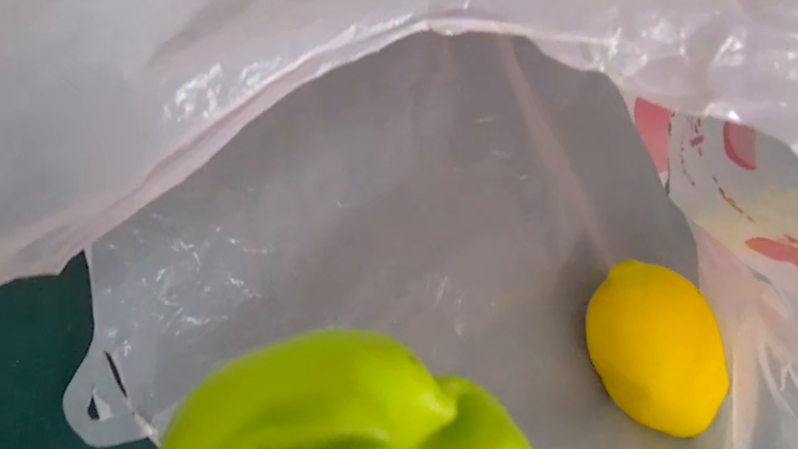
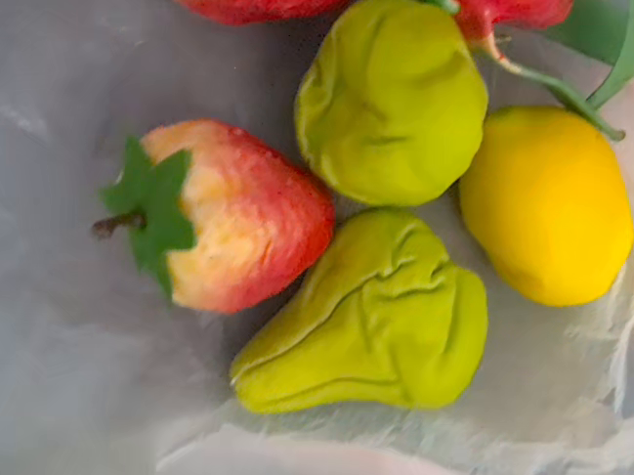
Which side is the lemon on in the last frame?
Right
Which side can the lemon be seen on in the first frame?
Right
